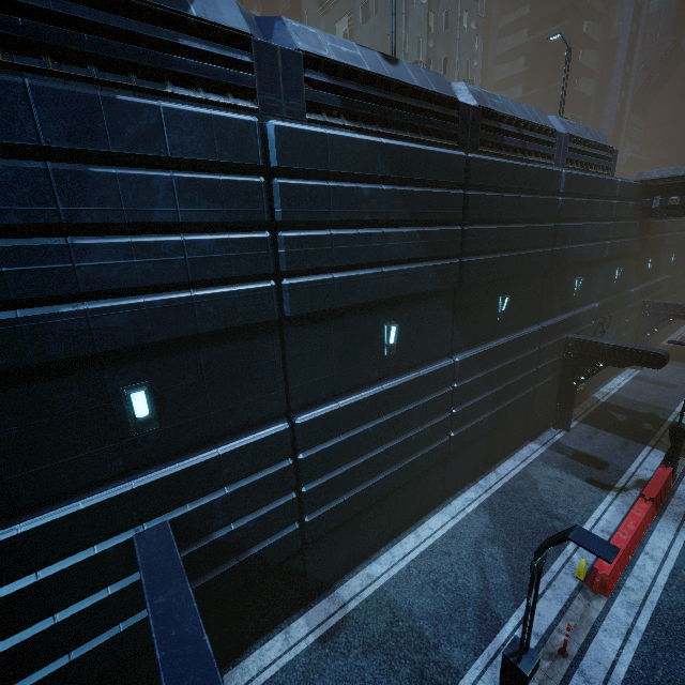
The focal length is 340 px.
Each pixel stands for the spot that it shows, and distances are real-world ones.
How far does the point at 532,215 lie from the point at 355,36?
2469 centimetres

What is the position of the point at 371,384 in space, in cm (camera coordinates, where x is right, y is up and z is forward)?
(82, -117, 948)

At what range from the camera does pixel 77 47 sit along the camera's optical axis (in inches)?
186

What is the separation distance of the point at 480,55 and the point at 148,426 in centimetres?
4016

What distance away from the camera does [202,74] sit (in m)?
5.68

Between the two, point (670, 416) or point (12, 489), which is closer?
point (12, 489)

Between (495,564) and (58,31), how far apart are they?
49.9 feet

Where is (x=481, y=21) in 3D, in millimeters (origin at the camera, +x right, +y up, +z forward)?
(12160, 28122, 30047)

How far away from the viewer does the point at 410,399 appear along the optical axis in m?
10.1

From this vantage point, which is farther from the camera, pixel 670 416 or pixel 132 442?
pixel 670 416

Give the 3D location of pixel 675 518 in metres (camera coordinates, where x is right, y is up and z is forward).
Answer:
(11.64, -6.15, 11.96)

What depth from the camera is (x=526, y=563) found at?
1059 cm

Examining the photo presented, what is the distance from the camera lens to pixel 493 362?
12656mm

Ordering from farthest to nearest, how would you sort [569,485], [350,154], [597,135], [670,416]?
[670,416]
[597,135]
[569,485]
[350,154]

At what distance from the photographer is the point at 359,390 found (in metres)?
9.19

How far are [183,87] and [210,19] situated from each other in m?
1.16

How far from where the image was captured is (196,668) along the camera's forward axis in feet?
13.7

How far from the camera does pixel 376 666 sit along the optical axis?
823cm

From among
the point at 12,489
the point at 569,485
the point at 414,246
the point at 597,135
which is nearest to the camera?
the point at 12,489

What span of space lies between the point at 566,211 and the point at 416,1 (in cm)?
2157

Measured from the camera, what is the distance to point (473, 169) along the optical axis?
9.64 metres

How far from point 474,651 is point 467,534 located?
3.56 metres

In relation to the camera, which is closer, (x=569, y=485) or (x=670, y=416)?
(x=569, y=485)
